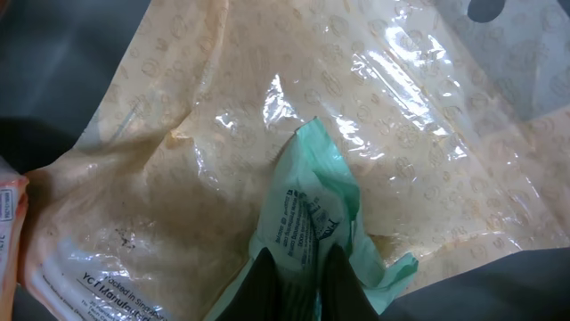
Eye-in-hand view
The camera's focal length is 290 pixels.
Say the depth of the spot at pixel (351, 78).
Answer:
Roughly 9.0 cm from the viewpoint.
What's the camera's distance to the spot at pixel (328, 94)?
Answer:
Approximately 9.2 cm.
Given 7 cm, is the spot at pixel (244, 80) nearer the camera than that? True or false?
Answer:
False
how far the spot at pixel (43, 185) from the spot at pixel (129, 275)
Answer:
4.9 cm
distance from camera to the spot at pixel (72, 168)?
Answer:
10.9 cm.
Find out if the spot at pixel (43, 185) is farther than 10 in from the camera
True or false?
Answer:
False
